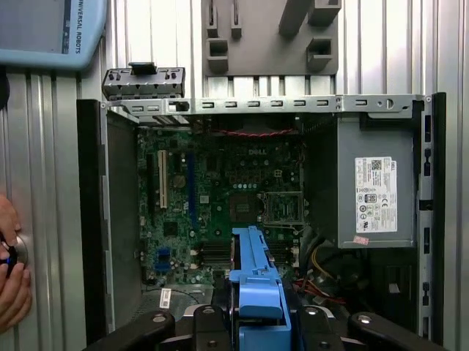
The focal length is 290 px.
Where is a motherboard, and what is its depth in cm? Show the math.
Location: (206, 186)
Endpoints: (139, 207), (307, 203)
Apparent size = √((307 - 139)² + (207 - 203)²) = 168 px
Actual size ≈ 25.0 cm
Distance = focal length × actual size / apparent size = 290 × 25.0 / 168 = 43.2 cm
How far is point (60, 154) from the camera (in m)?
0.458
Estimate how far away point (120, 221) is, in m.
0.338
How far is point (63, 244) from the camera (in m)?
0.464
